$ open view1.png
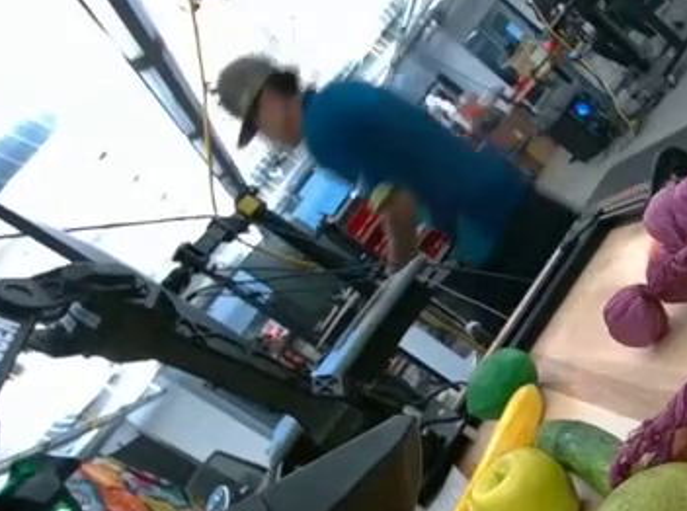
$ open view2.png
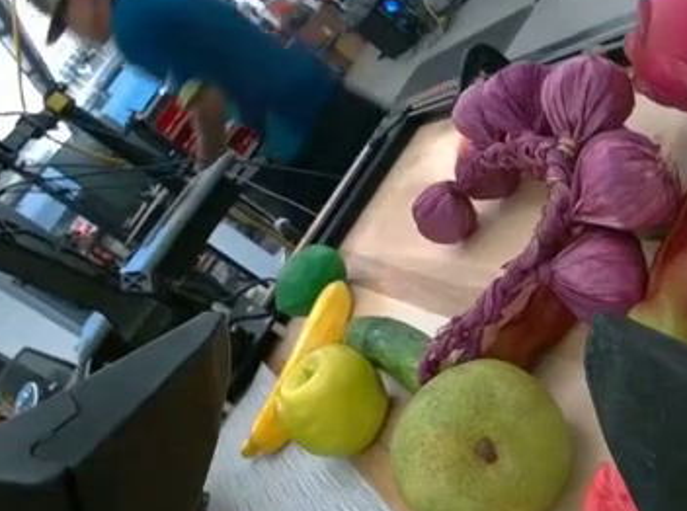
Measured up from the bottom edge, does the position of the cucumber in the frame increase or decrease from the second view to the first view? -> decrease
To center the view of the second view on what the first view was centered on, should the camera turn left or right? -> left
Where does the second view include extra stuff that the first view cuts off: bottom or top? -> bottom
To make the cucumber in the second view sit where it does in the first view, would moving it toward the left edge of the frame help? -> no
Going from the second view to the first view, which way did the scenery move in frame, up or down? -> down
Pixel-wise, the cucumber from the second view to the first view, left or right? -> right
